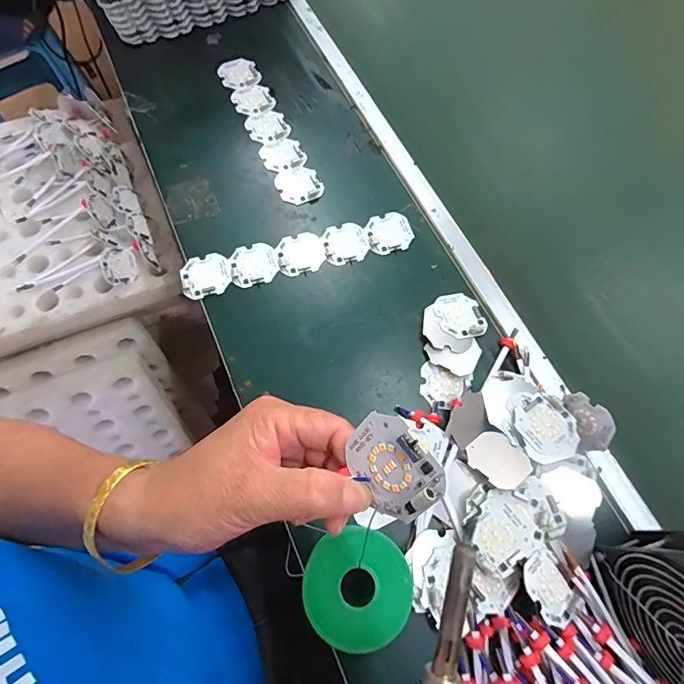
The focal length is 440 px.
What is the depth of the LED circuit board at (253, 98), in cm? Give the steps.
Edges: (230, 100), (275, 100)
Physical size ≈ 5.4 cm
Apparent size = 275 - 230 = 45 px
Depth = focal length × physical size / apparent size = 440 × 5.4 / 45 = 52.8 cm
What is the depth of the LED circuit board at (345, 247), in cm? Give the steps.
Edges: (324, 248), (367, 237)
Physical size ≈ 4.6 cm
Apparent size = √((367 - 324)² + (248 - 237)²) = 44 px
Depth = focal length × physical size / apparent size = 440 × 4.6 / 44 = 46.0 cm
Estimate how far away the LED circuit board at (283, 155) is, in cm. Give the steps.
Edges: (263, 164), (303, 151)
Physical size ≈ 4.7 cm
Apparent size = √((303 - 263)² + (164 - 151)²) = 42 px
Depth = focal length × physical size / apparent size = 440 × 4.7 / 42 = 49.2 cm
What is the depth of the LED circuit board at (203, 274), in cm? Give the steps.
Edges: (181, 282), (231, 270)
Physical size ≈ 5.1 cm
Apparent size = √((231 - 181)² + (282 - 270)²) = 51 px
Depth = focal length × physical size / apparent size = 440 × 5.1 / 51 = 44.0 cm
